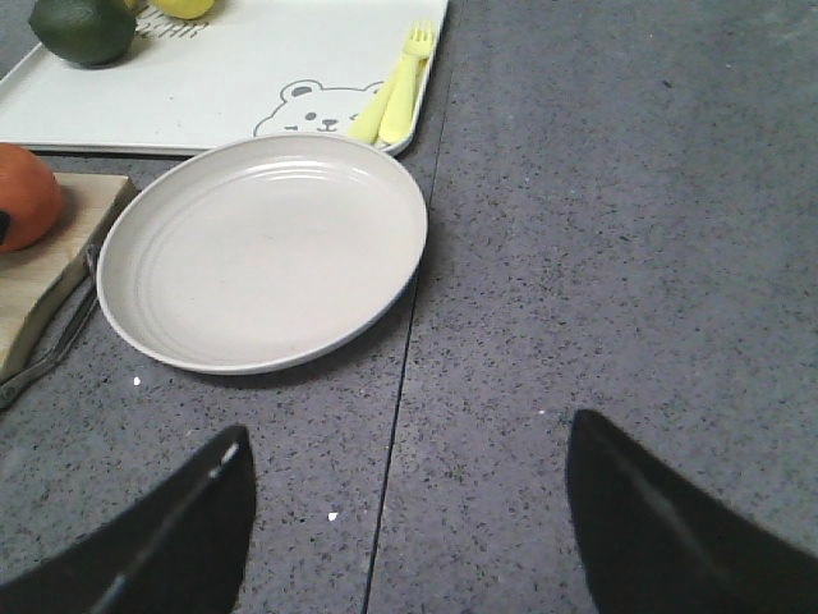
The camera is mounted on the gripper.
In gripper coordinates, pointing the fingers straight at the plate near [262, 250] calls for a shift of 0.097 m to the left and 0.046 m down.
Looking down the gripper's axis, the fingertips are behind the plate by 0.293 m.
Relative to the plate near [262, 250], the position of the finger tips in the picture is lower.
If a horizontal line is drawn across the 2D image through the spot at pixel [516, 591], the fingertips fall above it.
